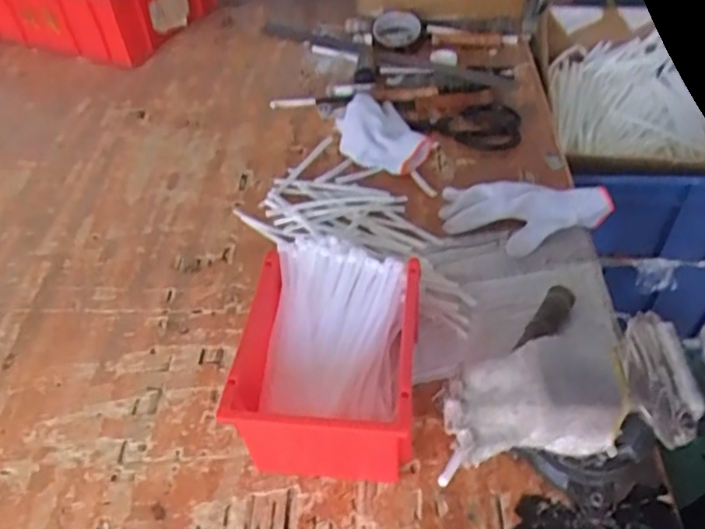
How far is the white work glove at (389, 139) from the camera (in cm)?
92.1
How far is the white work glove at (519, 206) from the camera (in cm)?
77.8
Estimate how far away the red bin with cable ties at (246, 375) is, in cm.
58.3
